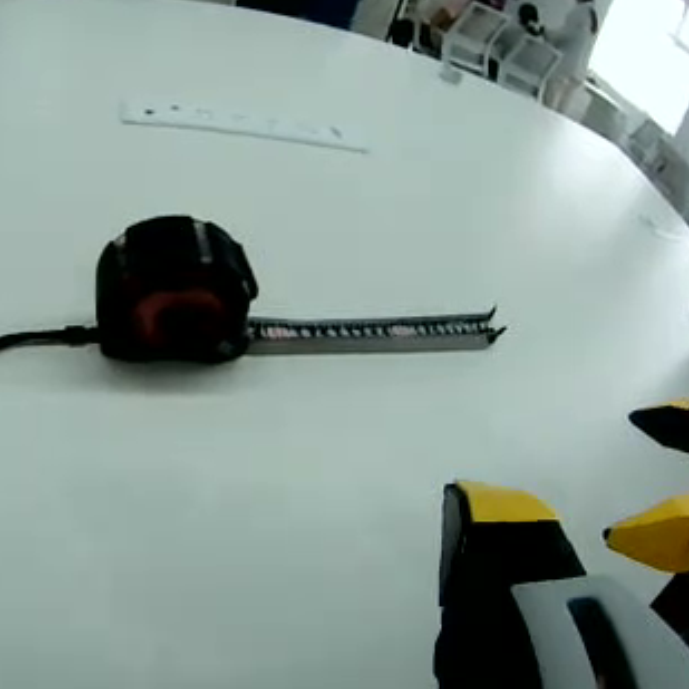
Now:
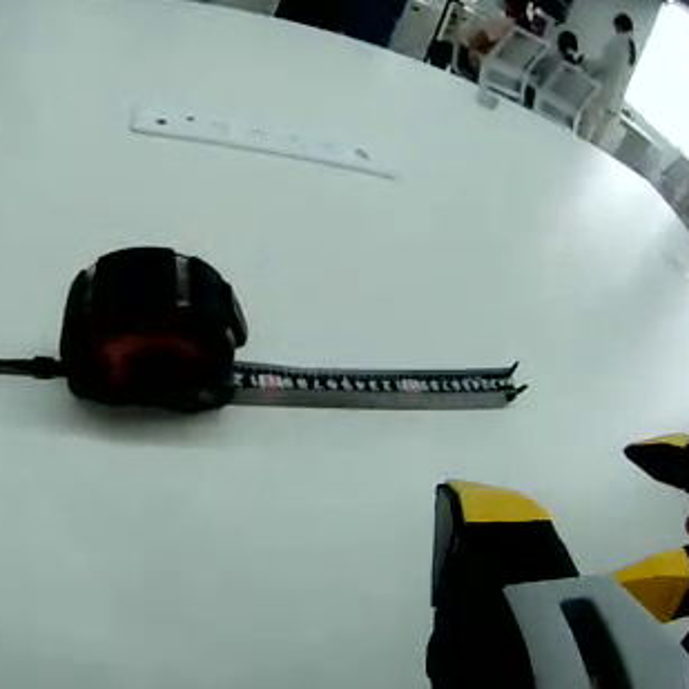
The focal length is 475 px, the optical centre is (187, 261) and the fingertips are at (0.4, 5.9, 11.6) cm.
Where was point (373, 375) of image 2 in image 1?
[367, 324]
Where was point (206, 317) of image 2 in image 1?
[226, 271]
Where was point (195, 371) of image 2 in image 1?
[217, 322]
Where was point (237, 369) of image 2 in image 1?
[249, 322]
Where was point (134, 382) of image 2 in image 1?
[165, 336]
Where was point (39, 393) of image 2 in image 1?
[72, 359]
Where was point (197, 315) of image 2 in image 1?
[218, 270]
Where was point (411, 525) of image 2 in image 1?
[404, 463]
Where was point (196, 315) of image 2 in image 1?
[217, 270]
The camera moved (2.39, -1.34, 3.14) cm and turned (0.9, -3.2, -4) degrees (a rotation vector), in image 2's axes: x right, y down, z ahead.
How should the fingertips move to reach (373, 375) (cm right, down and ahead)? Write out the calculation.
Match in image 1: (367, 324)
Lens distortion: too large to triangulate
Estimated depth ≈ 28.3 cm
Right of the camera ≈ 11.9 cm
Down from the camera ≈ 7.3 cm
Offset = (right, down, depth) − fingertips = (11.9, 7.3, 28.3) − (0.4, 5.9, 11.6) = (11.5, 1.4, 16.7) cm
Between the fingers? no
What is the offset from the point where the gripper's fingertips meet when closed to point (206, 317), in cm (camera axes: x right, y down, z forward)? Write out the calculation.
Match in image 1: (226, 271)
Lens distortion: small
Without the rotation = (226, 271) rotated by (-0.9, 3.2, 4) degrees = (252, 282)
Shift in x = 252 − 206 = 46 px
Pixels from centre = 252 − 187 = 65 px
Depth = (focal length × move right − pixels from centre × move ahead) ÷ shift = (475 × 2.39 − 65 × 3.14) ÷ 46 = (1135.25 − 204.1) ÷ 46 = 931.15 ÷ 46 = 20.2 cm
Right of the camera = (x − centre x) × depth ÷ focal length = (206 − 187) × 20.2 ÷ 475 = 0.8 cm
Down from the camera = (y − centre y) × depth ÷ focal length = (317 − 261) × 20.2 ÷ 475 = 2.4 cm
Offset = (right, down, depth) − fingertips = (0.8, 2.4, 20.2) − (0.4, 5.9, 11.6) = (0.4, -3.5, 8.6) cm
Between the fingers? no
